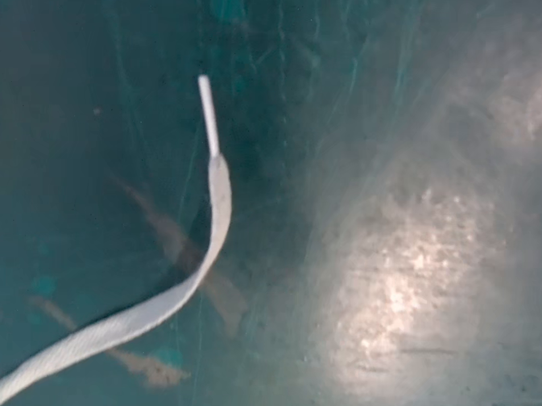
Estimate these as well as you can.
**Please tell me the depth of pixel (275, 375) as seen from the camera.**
It's about 13.4 centimetres away.

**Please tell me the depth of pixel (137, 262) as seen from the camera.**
It's about 11.8 centimetres away.

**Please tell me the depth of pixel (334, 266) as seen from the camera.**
It's about 11.6 centimetres away.

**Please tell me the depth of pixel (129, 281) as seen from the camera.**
It's about 12.1 centimetres away.

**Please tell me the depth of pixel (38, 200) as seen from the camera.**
It's about 11.1 centimetres away.

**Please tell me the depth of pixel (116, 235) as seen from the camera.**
It's about 11.5 centimetres away.

